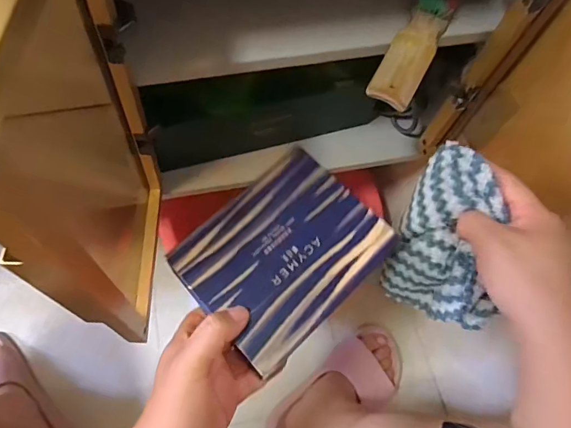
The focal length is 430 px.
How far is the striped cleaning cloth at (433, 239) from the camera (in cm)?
34.4
